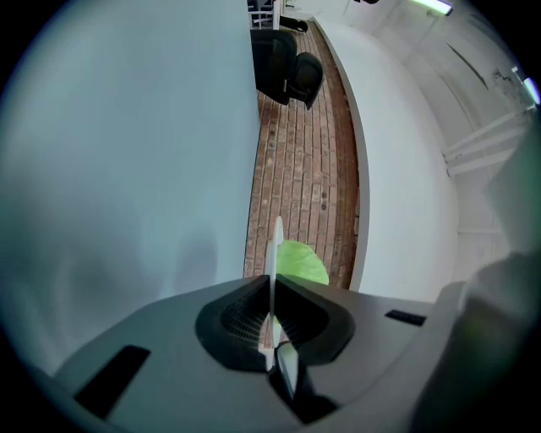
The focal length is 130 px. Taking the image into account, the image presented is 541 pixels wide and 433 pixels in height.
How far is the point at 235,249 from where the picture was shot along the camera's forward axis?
49.0 cm

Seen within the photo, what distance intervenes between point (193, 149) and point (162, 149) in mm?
64

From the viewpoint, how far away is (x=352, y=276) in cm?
63.7

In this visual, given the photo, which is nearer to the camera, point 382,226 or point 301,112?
point 382,226

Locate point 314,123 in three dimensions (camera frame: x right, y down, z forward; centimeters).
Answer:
(29.8, -61.4, 73.9)

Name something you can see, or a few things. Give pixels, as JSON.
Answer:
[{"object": "plate", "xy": [276, 240]}, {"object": "cabbage", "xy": [302, 264]}]

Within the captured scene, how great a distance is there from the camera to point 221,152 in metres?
0.274

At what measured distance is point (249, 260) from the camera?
0.678m

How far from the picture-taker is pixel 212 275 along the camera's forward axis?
28.5cm

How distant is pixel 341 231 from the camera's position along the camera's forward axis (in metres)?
0.699

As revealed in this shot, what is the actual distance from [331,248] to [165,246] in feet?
2.507

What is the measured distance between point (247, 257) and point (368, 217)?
0.696 m

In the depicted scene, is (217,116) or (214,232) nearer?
(217,116)

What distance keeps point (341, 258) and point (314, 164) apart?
59.3cm

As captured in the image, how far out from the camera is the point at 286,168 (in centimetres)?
71.3

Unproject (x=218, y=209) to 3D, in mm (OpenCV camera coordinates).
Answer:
(-128, -11, 301)

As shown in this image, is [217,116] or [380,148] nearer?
[217,116]

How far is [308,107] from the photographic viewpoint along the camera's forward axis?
1.904 ft
